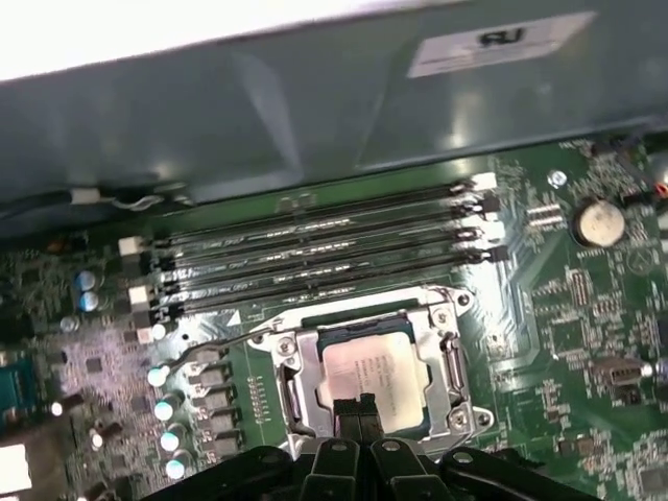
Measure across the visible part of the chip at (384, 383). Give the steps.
True size ≈ 4.8 cm
Opposite edges: (319, 393), (428, 377)
Size in pixels = √((428 - 319)² + (393 - 377)²) = 110 px
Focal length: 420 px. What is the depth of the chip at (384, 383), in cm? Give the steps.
Depth = focal length × true size / size in pixels = 420 × 4.8 / 110 = 18.3 cm
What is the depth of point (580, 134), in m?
0.18
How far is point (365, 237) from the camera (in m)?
0.18
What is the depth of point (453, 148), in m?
0.17
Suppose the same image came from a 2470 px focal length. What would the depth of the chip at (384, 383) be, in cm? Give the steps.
Depth = focal length × true size / size in pixels = 2470 × 4.8 / 110 = 107.8 cm
